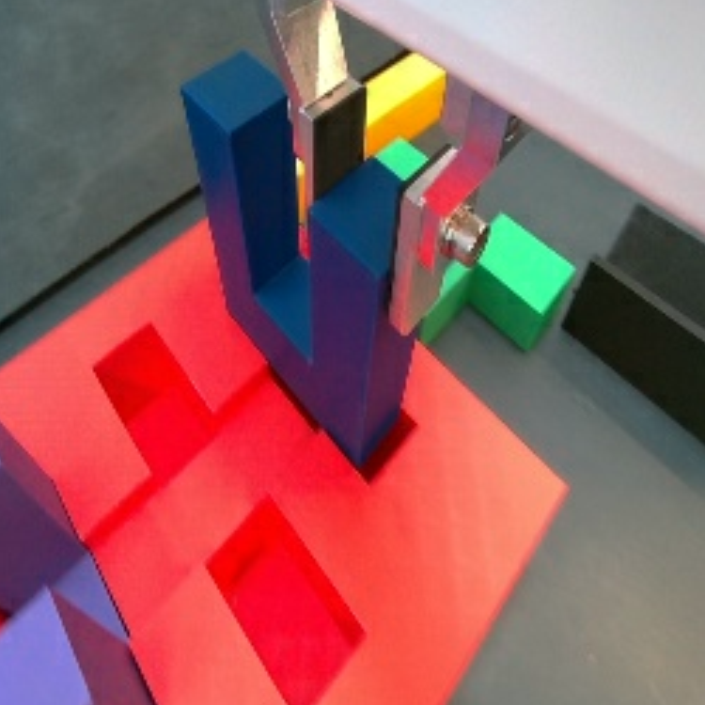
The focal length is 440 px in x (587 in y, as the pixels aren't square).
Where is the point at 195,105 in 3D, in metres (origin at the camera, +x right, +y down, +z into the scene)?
(-0.058, -0.069, 0.162)

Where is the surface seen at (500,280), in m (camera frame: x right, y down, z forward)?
(0.097, -0.035, 0.291)

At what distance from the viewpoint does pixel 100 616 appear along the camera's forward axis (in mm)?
177

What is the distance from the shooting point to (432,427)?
21.2 cm

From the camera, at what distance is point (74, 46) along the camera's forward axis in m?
0.32

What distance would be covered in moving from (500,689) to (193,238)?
9.73 inches

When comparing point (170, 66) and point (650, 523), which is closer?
point (650, 523)

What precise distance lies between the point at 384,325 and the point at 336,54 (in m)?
0.06

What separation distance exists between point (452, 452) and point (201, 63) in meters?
0.32

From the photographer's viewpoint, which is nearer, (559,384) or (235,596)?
(235,596)

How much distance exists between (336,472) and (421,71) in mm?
316

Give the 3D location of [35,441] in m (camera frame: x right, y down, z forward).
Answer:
(-0.150, 0.032, 0.203)

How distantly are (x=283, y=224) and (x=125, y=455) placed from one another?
0.356 feet

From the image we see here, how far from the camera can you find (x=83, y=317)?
0.780 feet

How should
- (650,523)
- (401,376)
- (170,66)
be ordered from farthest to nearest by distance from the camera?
(170,66)
(650,523)
(401,376)

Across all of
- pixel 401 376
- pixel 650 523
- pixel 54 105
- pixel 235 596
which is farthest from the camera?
pixel 54 105

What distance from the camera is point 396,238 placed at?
0.411 feet

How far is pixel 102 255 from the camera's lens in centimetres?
33.8

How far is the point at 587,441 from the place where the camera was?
270 mm

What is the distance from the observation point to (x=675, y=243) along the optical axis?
308 mm

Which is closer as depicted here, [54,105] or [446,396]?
[446,396]

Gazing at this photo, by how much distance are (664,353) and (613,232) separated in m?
0.12

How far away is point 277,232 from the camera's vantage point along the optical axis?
19.9cm
